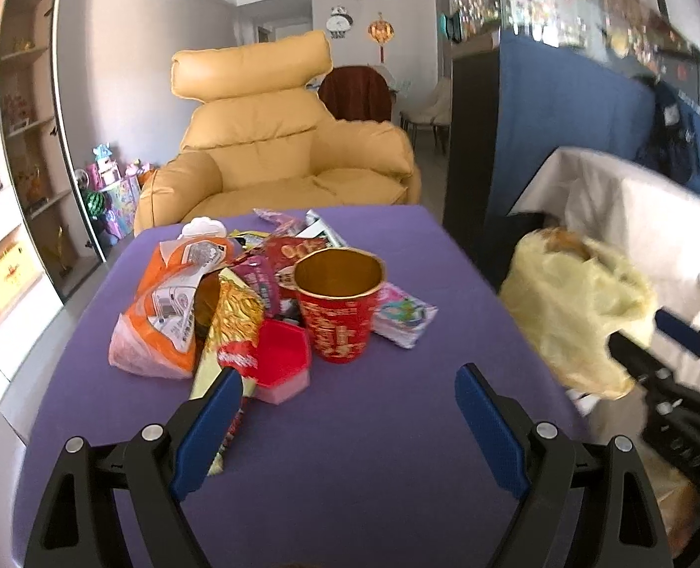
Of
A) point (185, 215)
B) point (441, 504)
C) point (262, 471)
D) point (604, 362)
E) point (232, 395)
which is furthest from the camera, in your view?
point (185, 215)

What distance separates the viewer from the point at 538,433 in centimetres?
6.4

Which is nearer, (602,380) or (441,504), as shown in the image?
(441,504)

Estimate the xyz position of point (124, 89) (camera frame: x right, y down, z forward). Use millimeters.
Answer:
(-1823, -1607, 1576)

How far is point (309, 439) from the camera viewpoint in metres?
0.203

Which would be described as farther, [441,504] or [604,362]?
[604,362]

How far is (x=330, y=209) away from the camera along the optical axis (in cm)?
52.9

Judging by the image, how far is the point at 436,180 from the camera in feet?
7.694

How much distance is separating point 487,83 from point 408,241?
0.507m

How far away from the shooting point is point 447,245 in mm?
434

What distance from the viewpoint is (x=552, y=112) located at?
0.513 meters

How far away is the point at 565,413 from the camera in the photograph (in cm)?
20.4

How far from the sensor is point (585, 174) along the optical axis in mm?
453

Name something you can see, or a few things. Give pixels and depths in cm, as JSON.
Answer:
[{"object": "yellow bag", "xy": [579, 303], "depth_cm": 26.9}, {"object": "purple table", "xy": [350, 471], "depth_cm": 18.3}, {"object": "pink packet", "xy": [403, 317], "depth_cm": 29.6}, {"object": "pink-red box", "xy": [284, 367], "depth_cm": 22.2}, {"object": "gold wrapper", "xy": [231, 332], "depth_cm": 20.0}, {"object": "orange bag", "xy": [167, 312], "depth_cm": 20.2}]

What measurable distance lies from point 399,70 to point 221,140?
3.794 metres

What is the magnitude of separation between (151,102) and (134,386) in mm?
2917

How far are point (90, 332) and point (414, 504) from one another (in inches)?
15.56

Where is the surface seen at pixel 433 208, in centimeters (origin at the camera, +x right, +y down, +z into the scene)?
(53.6, -48.5, 187.5)
